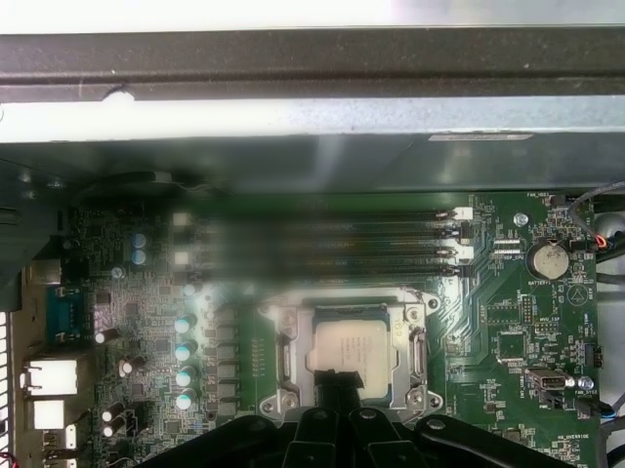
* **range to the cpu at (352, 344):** 0.21 m
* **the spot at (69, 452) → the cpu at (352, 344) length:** 0.16 m
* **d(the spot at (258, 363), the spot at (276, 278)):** 0.05 m
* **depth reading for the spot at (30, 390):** 0.18 m
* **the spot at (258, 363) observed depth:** 0.22 m
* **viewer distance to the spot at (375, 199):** 0.22 m
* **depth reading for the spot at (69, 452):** 0.20 m
